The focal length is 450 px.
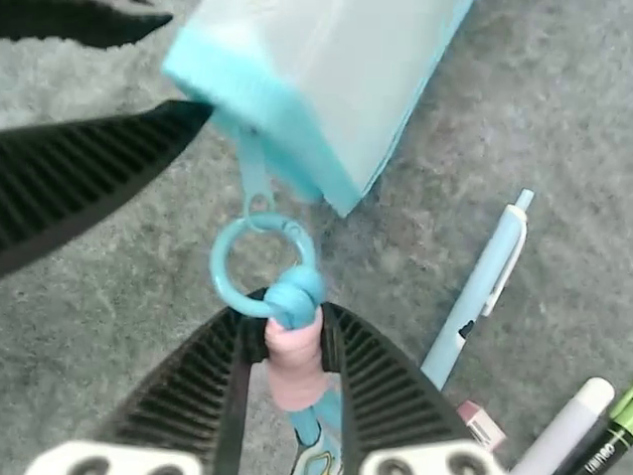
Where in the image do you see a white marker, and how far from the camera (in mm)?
[564,432], 196 mm

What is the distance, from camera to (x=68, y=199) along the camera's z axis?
0.319 ft

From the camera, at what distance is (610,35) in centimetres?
21.5

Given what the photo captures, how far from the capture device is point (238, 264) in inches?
7.57

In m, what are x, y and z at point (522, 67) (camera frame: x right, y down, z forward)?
(0.095, -0.078, 0.208)

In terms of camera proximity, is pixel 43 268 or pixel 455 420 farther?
pixel 43 268

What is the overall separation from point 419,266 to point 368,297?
2.6 cm

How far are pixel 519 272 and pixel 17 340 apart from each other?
0.213 metres

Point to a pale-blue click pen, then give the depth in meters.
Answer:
[477,299], 0.196 meters

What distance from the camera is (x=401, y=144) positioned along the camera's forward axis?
0.201 metres

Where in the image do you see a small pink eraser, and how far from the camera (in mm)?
(481, 424), 183 mm

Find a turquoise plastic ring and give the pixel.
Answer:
(219,268)

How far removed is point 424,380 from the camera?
0.097m

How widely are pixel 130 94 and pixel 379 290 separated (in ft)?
0.441

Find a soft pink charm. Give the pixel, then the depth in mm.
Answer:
(293,364), 123 mm

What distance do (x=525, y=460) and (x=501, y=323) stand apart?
0.196 feet

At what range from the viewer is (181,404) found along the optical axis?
0.090 meters

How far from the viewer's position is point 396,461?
77 mm

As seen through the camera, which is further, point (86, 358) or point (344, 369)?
point (86, 358)

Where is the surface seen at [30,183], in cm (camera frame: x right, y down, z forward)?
(-5.7, -1.1, 9.3)

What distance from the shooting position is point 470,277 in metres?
0.198
